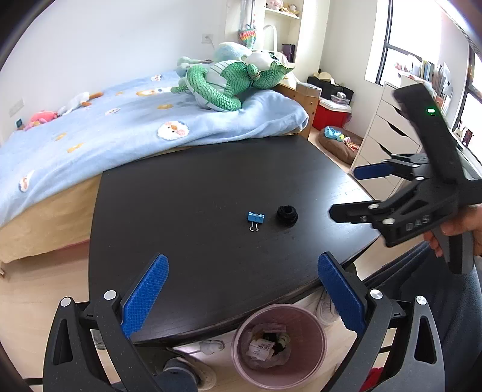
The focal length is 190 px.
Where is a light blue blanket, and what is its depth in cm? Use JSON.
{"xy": [123, 127], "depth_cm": 46.6}
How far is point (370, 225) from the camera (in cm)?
31.3
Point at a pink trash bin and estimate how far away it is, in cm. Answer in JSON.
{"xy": [303, 327], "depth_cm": 38.2}
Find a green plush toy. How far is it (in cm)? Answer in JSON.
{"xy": [214, 86], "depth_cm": 48.6}
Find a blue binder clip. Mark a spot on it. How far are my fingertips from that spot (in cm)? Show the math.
Where the fingertips would meet: pixel (242, 252), depth ≈ 13.1 cm
Blue binder clip: pixel (256, 218), depth ≈ 29.9 cm
Forward = object depth - fingertip depth = 29.9 - 13.1 = 16.8 cm
Right of the fingertips ≈ 2.2 cm
Down from the fingertips ≈ -1.2 cm
Straight-line distance = √(forward² + right² + down²) = √(16.8² + 2.2² + (-1.2)²) = 17.0 cm
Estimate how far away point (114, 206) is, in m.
0.298
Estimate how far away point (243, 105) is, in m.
0.571
